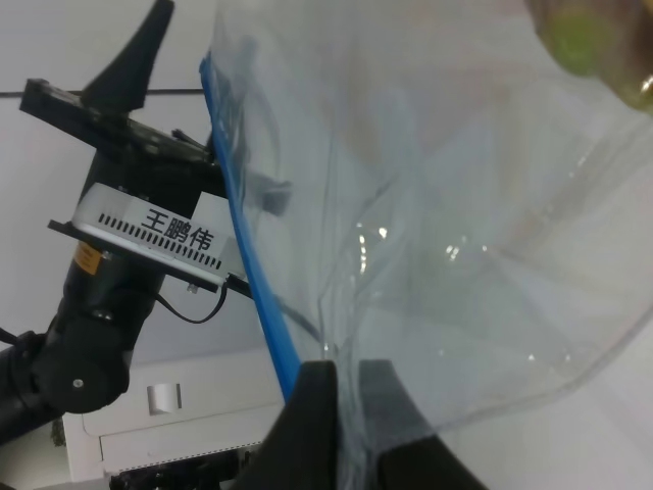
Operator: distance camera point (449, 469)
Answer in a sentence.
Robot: Point (449, 469) sits 6.4 cm from the camera.
